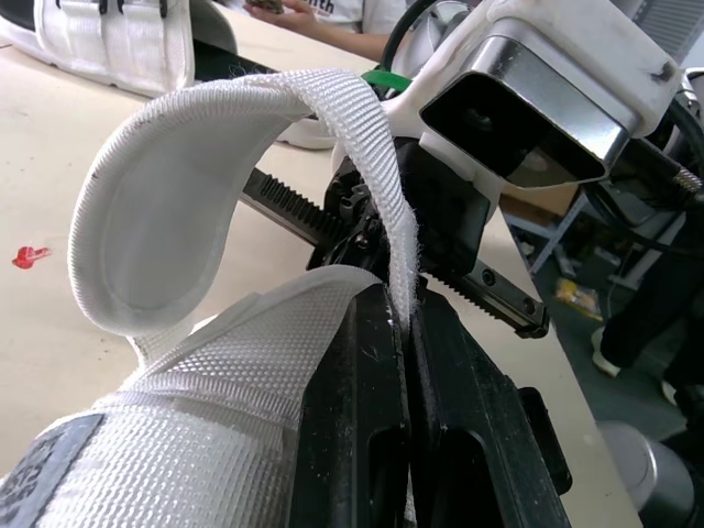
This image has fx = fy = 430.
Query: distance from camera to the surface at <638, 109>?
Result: It's roughly 9.2 centimeters from the lens.
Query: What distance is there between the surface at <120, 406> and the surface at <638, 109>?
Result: The distance is about 12.0 centimeters.
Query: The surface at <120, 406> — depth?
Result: The depth is 7.7 centimeters.
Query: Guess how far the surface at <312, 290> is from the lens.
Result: The surface at <312, 290> sits about 10.8 centimeters away.
